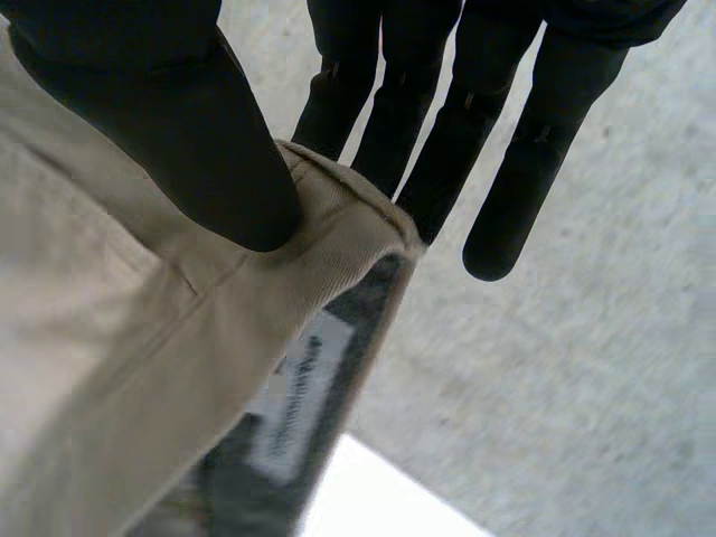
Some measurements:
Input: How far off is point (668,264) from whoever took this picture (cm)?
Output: 61.0 cm
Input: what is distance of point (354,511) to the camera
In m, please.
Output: 0.519 m
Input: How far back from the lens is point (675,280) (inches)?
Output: 24.0 in
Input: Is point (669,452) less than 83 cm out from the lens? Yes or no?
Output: Yes
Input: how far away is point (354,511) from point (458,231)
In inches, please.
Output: 15.9 in
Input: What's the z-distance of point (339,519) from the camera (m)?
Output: 0.498 m
